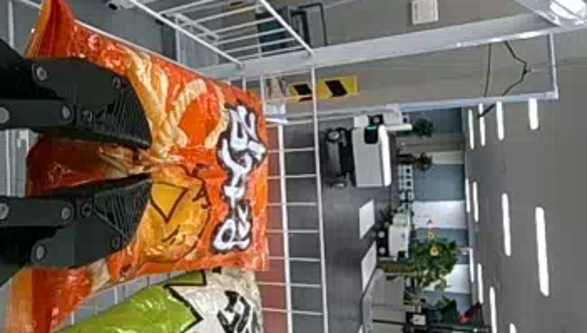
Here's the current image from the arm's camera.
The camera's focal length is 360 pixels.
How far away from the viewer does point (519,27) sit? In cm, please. That's 29 centimetres.
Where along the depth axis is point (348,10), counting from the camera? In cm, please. The camera is 200 centimetres from point (348,10).
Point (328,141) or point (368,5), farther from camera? Probably point (328,141).
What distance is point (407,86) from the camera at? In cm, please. Close to 191 centimetres.
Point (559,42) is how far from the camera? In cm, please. Roughly 167 centimetres from the viewpoint.
